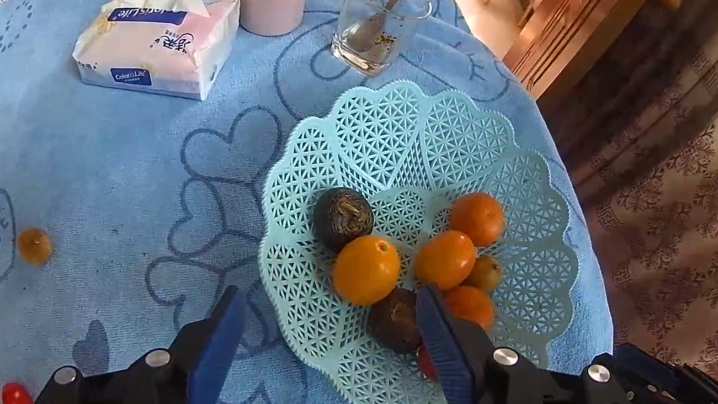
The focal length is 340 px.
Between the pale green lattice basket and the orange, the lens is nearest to the orange.
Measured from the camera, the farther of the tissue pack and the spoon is the spoon.
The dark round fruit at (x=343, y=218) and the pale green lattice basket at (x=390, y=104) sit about 88 mm from each other.
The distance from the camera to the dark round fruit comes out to 199 mm.
